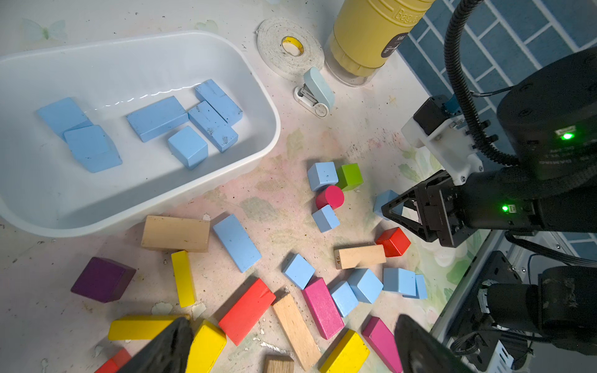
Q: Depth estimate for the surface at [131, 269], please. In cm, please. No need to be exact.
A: 20
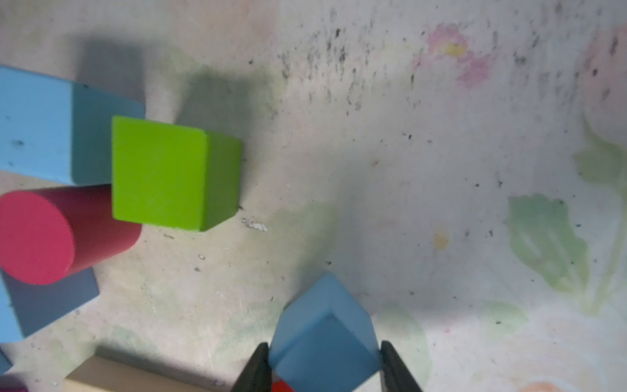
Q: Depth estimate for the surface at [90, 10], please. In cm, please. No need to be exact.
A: 10
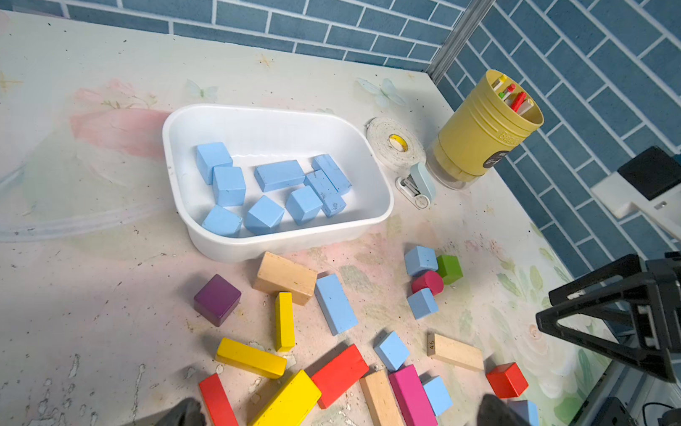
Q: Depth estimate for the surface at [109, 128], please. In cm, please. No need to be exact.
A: 32
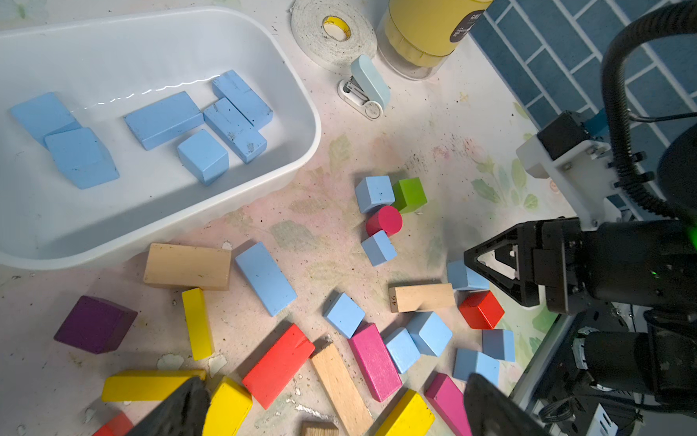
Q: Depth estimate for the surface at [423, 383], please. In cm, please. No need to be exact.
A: 28
